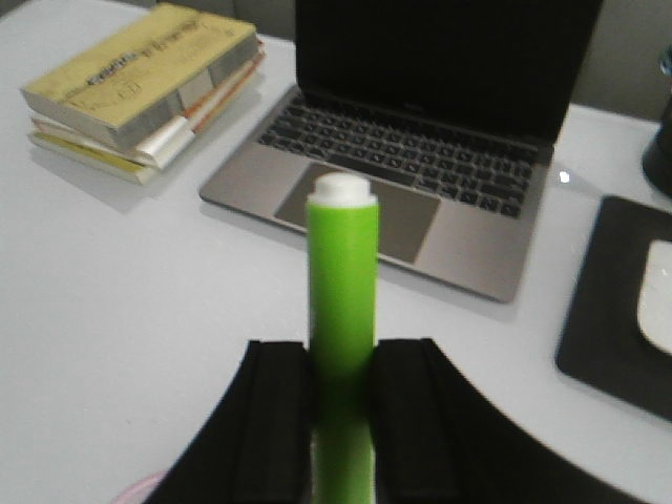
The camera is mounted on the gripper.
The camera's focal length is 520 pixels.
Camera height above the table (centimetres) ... 35.2
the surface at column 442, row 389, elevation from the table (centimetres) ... 26.4
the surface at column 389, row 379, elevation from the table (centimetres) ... 25.9
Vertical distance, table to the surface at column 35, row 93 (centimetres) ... 6.5
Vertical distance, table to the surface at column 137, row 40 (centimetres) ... 6.7
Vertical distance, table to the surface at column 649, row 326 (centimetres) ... 1.8
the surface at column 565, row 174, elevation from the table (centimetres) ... 0.0
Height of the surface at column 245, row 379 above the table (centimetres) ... 26.2
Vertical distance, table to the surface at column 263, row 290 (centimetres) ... 0.0
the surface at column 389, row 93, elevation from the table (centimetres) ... 2.7
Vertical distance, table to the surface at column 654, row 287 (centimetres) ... 2.4
